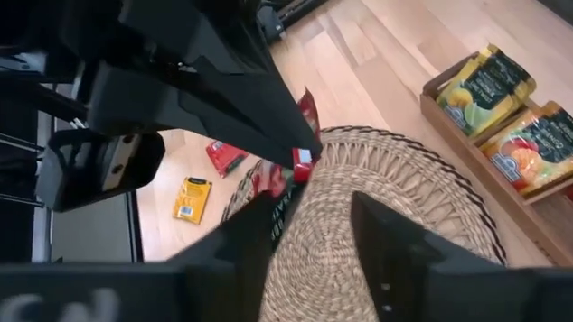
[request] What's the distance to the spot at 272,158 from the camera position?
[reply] ~10.6 cm
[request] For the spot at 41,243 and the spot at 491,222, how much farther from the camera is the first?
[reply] ~170.1 cm
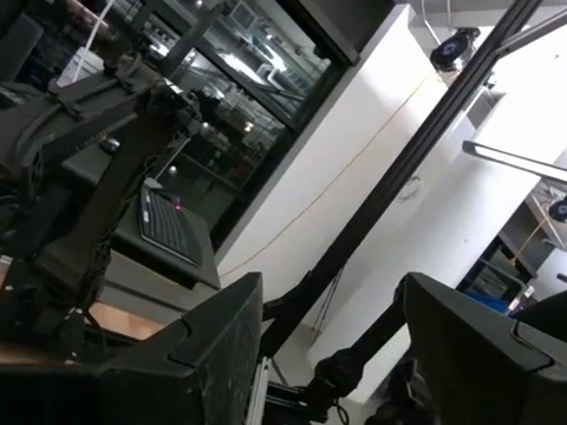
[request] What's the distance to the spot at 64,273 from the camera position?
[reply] ~51.4 cm
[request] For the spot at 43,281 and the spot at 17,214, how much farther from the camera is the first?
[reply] ~25.2 cm
